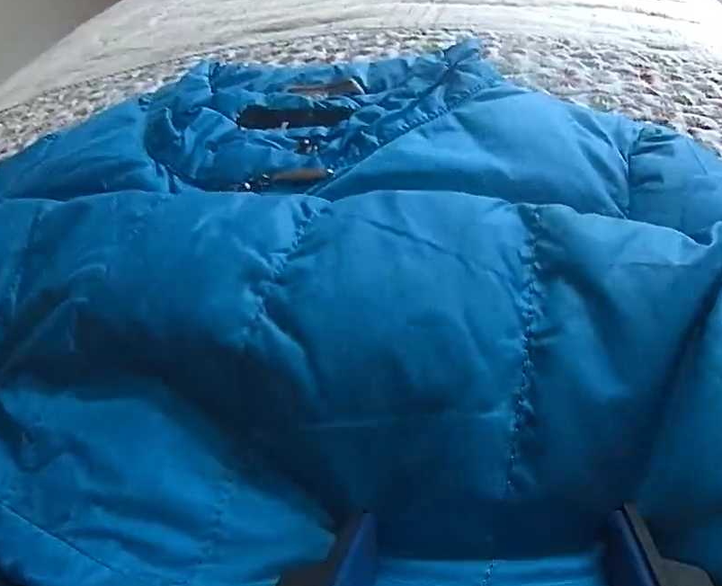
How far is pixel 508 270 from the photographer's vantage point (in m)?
0.143

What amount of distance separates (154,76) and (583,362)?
0.458 metres

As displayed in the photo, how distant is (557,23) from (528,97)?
0.247m

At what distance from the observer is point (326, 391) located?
13.0 cm

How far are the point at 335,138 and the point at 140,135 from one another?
11.3cm

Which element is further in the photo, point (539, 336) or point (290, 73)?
point (290, 73)

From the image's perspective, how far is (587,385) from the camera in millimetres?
117

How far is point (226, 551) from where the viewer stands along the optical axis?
0.114m

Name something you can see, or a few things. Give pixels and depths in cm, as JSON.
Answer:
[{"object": "blue quilted puffer jacket", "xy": [404, 322], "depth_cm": 13.6}]

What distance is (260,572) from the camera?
11.0cm

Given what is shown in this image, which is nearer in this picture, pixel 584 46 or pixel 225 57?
pixel 584 46

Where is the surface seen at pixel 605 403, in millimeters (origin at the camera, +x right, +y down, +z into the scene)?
(55, 24, 114)

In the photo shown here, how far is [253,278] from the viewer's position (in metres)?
0.153

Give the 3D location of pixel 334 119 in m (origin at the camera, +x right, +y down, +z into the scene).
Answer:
(-0.015, -0.082, 0.253)

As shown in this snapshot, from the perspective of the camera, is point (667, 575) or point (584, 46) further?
point (584, 46)

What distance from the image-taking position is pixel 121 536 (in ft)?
0.381

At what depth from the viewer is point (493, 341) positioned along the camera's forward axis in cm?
12.9
